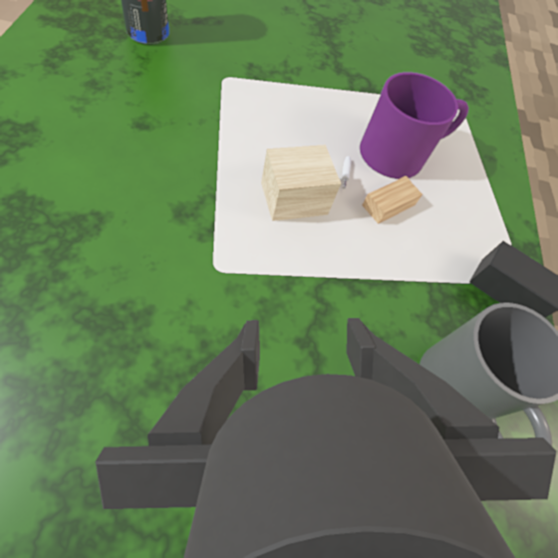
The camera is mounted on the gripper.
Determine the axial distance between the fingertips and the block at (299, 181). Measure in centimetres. 22.5cm
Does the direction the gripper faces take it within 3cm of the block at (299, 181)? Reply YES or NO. NO
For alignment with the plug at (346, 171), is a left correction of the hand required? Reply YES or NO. NO
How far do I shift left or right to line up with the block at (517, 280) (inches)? Right by 8.3in
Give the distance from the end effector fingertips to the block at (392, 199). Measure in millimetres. 292mm
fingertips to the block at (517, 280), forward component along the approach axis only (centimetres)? 19.7cm
